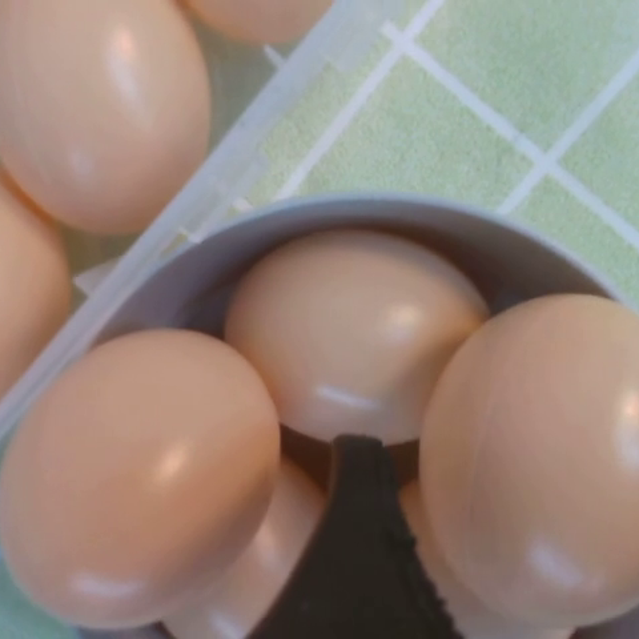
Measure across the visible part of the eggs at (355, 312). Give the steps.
Physical size ≈ 4.3 cm
Endpoints: (290, 427), (398, 239)
Size in the image = √((398 − 290)² + (427 − 239)²) = 217 px
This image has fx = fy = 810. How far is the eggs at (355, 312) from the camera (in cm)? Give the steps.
Depth = focal length × physical size / size in the image = 810 × 4.3 / 217 = 16.1 cm
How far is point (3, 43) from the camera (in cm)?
15.1
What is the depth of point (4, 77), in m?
0.151
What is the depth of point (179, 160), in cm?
15.6
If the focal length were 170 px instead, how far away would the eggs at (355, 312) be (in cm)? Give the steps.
Depth = focal length × physical size / size in the image = 170 × 4.3 / 217 = 3.4 cm
